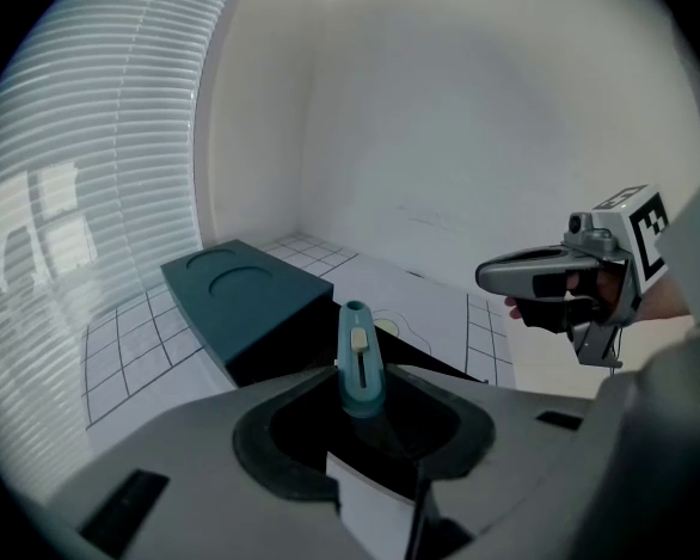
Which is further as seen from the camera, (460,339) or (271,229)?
(271,229)

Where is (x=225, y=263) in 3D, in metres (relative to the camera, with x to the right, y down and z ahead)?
(-0.180, -0.024, 0.232)

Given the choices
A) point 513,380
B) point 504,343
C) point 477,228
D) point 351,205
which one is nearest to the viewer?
point 513,380

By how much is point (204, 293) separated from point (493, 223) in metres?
0.50

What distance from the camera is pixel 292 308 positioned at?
6.90 inches

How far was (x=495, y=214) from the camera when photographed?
0.29 m

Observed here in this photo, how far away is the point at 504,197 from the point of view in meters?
0.27

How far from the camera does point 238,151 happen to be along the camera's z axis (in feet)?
1.00

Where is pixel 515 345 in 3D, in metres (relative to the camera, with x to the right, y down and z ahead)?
(0.301, 0.121, 0.246)

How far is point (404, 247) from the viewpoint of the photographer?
420mm

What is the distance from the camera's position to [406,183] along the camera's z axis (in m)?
0.36

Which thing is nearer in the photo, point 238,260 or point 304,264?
point 238,260

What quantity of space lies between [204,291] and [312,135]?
19.02 inches

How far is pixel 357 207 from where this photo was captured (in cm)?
44.0

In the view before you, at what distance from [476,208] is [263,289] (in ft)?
1.34

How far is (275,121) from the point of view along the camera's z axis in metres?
0.34

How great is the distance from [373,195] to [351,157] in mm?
113

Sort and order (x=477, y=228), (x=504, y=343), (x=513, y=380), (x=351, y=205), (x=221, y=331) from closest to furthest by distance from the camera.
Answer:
(x=221, y=331) → (x=513, y=380) → (x=504, y=343) → (x=477, y=228) → (x=351, y=205)

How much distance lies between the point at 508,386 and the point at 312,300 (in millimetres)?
294

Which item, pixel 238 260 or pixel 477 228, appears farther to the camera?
pixel 477 228

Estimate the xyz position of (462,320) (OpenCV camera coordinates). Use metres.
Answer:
(0.209, 0.076, 0.295)

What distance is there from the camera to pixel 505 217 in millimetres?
287

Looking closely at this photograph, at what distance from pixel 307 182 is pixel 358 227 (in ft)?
0.69
